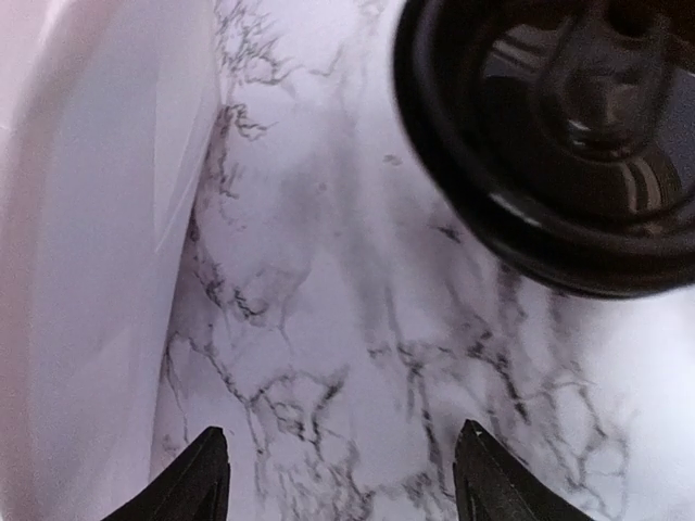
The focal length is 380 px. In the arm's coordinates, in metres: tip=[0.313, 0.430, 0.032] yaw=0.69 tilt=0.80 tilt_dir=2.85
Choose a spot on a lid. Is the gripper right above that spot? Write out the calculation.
Lid: pixel (548, 109)
Going straight down, the gripper lands at: (373, 430)
Gap right in the image: about 0.060 m
Gap up in the image: about 0.077 m
Image right, in the arm's axes = (cos(yaw), sin(yaw)) = (cos(0.69), sin(0.69)) = (0.771, 0.637)
Image up, in the arm's axes = (-sin(yaw), cos(yaw)) = (-0.637, 0.771)
Move = gap right * image right + gap up * image up = 0.060 * (0.771, 0.637) + 0.077 * (-0.637, 0.771) = (-0.003, 0.098) m
Goal = tip + move = (0.313, 0.430) + (-0.003, 0.098) = (0.310, 0.528) m
Length of the move = sqrt((-0.003)^2 + 0.098^2) = 0.098 m
Lined up (within 0.02 m)? 0.098 >= 0.02, so no
